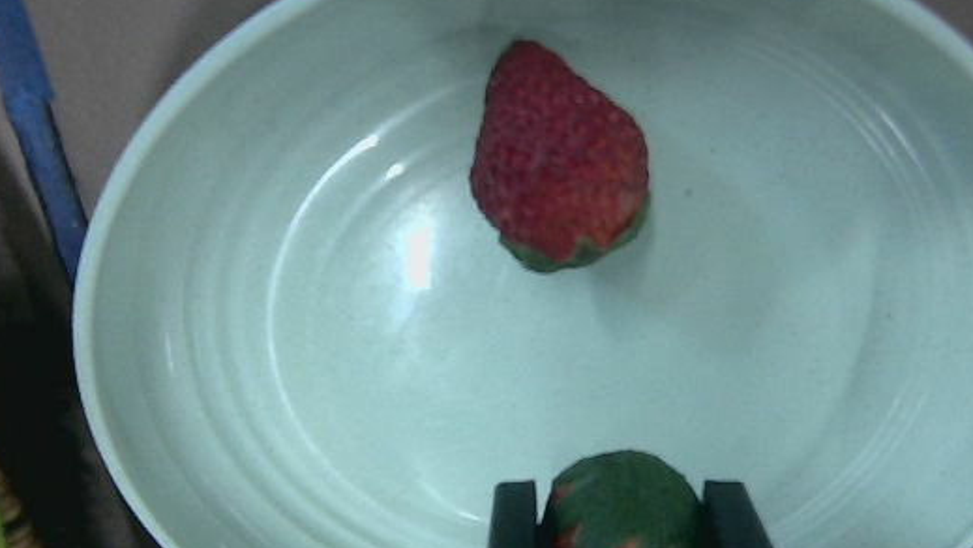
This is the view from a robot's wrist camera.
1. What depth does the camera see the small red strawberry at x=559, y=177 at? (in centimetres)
Estimated at 14.1 cm.
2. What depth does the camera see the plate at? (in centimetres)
Estimated at 18.9 cm.
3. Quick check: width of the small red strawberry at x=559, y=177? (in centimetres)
3.4 cm or so.
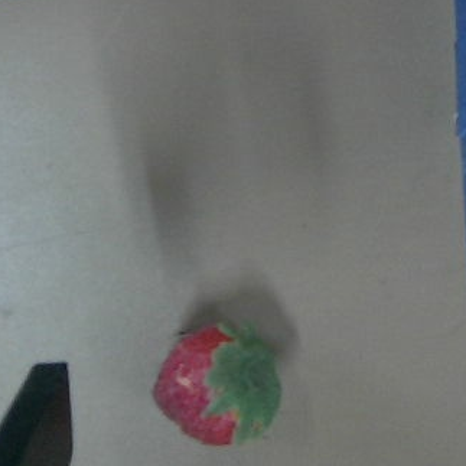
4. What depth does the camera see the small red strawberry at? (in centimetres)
Estimated at 17.5 cm.
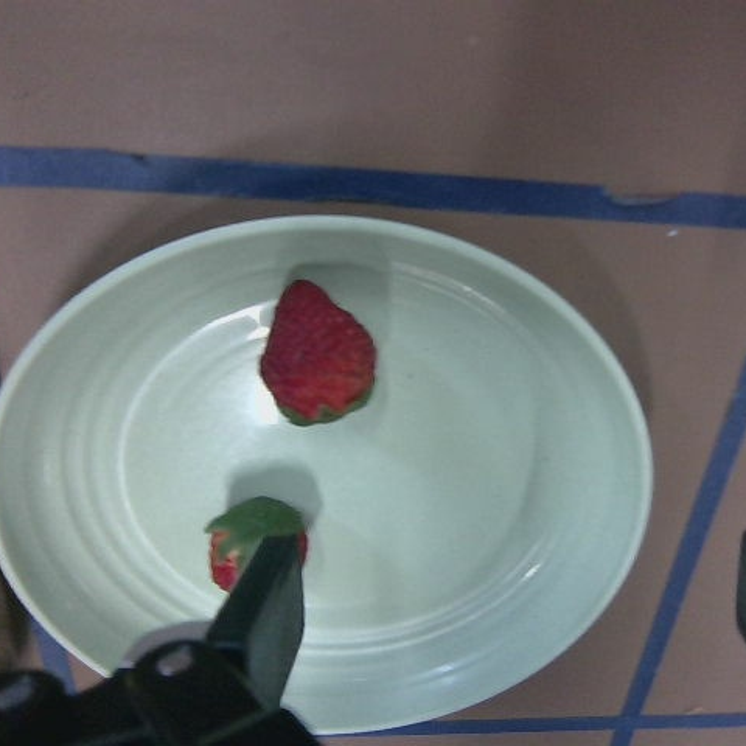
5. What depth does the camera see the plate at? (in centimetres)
Estimated at 24.7 cm.
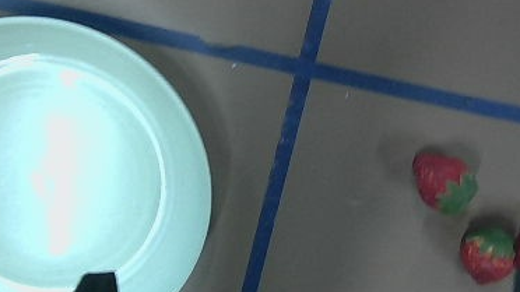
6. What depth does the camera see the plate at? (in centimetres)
Estimated at 37.9 cm.
